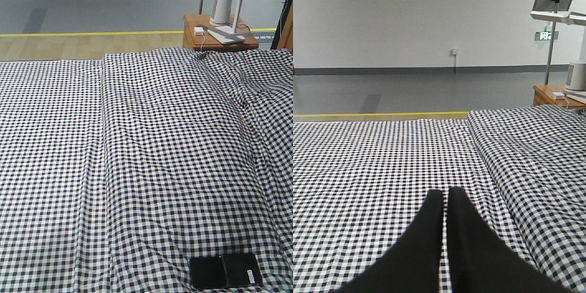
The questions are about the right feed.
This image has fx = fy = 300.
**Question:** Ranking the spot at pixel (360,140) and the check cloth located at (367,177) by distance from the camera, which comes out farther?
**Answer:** It would be the spot at pixel (360,140).

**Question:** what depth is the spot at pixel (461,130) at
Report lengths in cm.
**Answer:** About 133.8 centimeters.

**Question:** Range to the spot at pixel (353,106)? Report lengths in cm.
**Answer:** It's roughly 309.7 centimeters from the lens.

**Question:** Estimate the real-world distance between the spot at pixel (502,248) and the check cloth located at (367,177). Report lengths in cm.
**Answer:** 96.0 centimeters

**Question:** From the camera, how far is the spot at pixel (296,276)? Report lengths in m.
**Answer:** Around 0.649 meters.

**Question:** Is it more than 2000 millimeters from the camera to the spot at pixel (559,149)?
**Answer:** No

